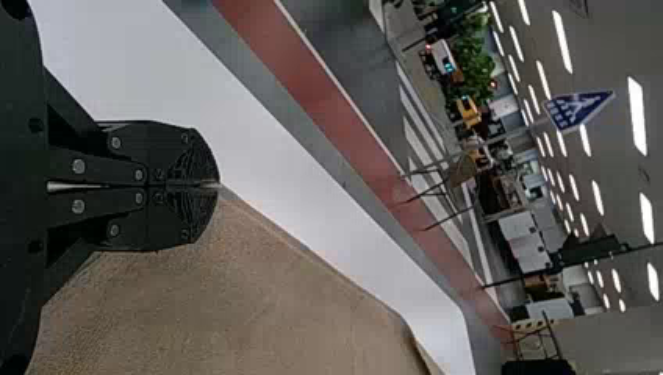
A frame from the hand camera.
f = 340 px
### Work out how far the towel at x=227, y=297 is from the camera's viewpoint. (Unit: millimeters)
310

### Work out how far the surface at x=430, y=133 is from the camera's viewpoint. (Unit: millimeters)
6442

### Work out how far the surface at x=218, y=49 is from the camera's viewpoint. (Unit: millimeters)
1837

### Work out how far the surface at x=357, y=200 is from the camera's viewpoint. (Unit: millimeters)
2608

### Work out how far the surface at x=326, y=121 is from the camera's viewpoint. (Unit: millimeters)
2674

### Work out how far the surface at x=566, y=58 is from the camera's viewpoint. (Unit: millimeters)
5626

